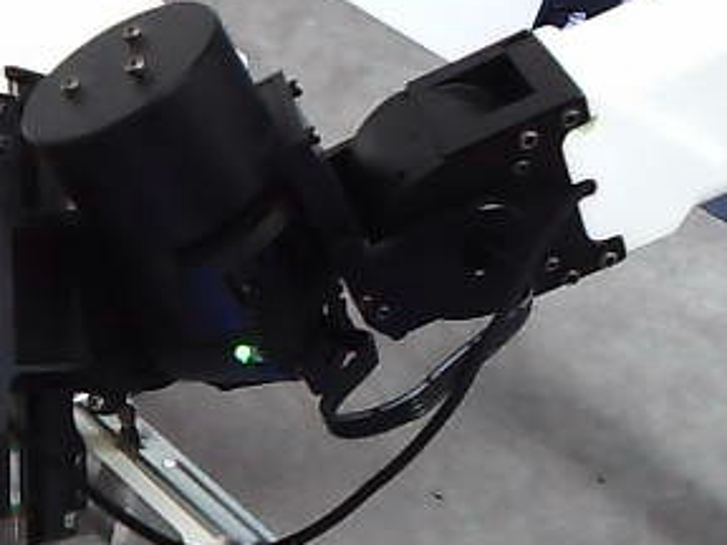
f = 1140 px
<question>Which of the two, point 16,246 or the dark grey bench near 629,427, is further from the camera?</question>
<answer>the dark grey bench near 629,427</answer>
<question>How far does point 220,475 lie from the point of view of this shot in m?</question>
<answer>0.580 m</answer>
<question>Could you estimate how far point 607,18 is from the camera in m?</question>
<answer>0.335 m</answer>
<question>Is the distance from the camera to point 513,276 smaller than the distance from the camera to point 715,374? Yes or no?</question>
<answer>yes</answer>
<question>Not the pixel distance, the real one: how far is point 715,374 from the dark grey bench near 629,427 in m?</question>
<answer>0.113 m</answer>
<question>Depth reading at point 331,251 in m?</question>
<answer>0.330 m</answer>
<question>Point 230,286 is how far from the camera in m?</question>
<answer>0.312 m</answer>
